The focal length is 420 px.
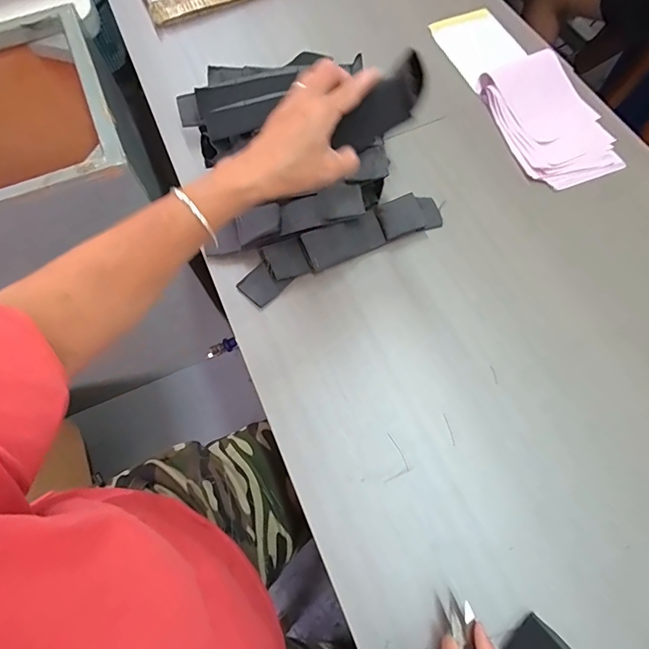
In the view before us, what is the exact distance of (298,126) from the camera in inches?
13.11

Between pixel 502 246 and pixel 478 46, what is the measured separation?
330mm

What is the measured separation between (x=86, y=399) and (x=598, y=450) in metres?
1.158

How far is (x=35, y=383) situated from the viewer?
9.52 inches

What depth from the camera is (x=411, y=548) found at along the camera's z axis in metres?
0.409

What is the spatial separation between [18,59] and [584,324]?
1017 mm

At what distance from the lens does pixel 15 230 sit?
2.012 ft

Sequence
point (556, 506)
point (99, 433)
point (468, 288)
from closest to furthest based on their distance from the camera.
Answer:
1. point (556, 506)
2. point (468, 288)
3. point (99, 433)

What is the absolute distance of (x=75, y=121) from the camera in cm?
87.5

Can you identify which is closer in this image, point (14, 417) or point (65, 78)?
point (14, 417)

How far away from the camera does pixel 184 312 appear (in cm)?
94.8

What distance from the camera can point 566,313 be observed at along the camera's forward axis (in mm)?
460

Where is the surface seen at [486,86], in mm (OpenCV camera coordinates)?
(229, -336, 594)

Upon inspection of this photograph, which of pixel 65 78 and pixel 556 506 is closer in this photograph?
pixel 556 506

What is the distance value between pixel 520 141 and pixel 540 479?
0.430 meters

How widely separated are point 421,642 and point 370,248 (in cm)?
39.5

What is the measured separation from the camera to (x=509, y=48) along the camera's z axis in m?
0.604

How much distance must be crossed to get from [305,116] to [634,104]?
1167 millimetres

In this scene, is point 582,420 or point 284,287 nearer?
point 582,420

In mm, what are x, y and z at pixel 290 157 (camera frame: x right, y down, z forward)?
(-27, -133, 335)

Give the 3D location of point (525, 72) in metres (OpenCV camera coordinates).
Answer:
(0.282, -0.353, 0.589)

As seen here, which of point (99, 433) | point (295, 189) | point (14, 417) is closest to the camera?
point (14, 417)

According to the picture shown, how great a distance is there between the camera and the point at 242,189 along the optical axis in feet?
1.083
